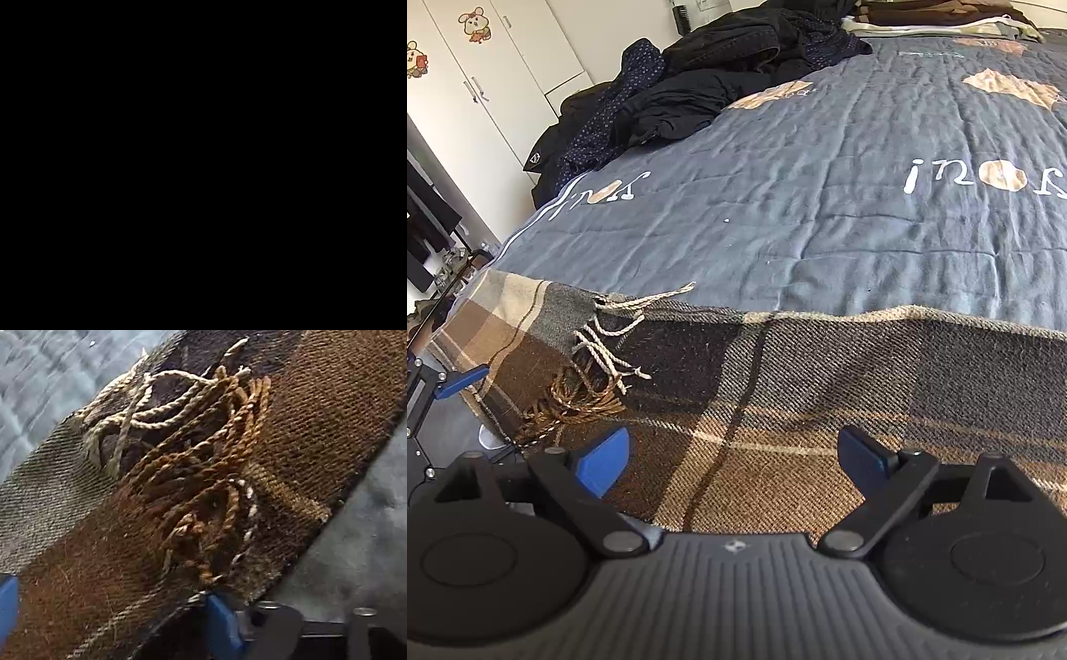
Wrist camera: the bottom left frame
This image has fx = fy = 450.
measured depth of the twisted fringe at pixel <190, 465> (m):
0.187
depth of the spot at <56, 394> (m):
0.351
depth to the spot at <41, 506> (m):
0.234
